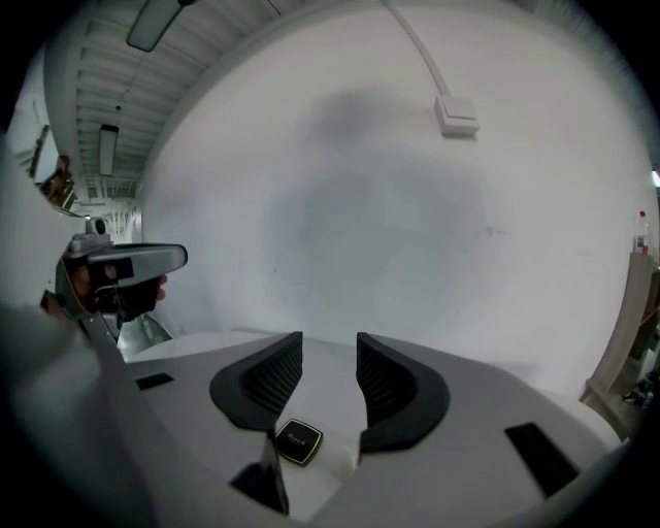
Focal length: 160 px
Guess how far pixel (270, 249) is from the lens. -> Depth: 45.8 centimeters.
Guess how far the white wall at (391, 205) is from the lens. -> Depth: 32.4 centimeters.
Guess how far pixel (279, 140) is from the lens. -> Depth: 39.1 centimeters.
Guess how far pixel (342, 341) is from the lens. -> Depth: 42.6 centimeters.
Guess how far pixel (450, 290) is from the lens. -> Depth: 30.5 centimeters.
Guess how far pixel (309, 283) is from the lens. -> Depth: 42.8 centimeters.
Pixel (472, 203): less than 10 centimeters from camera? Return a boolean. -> False
